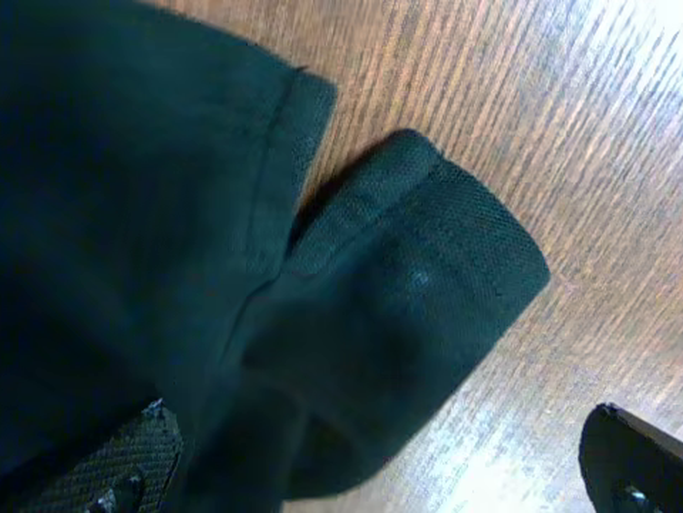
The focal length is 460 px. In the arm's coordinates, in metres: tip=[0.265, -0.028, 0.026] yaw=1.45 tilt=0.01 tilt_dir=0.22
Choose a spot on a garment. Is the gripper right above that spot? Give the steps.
Garment: pixel (134, 285)
Where the gripper would land: (378, 347)
Offset right in the picture ≈ -0.061 m
Offset up in the picture ≈ 0.016 m
Picture right, in the arm's axes = (cos(yaw), sin(yaw)) = (cos(1.45), sin(1.45)) = (0.121, 0.993)
Picture up, in the arm's axes = (-sin(yaw), cos(yaw)) = (-0.993, 0.121)
Move = offset right × picture right + offset up × picture up = -0.061 × (0.121, 0.993) + 0.016 × (-0.993, 0.121) = (-0.023, -0.059) m
New position = tip + move = (0.265, -0.028) + (-0.023, -0.059) = (0.242, -0.087) m
Distance to move = √((-0.023)² + (-0.059)²) = 0.063 m
Lined up (within 0.02 m)? 0.063 ≥ 0.02, so no
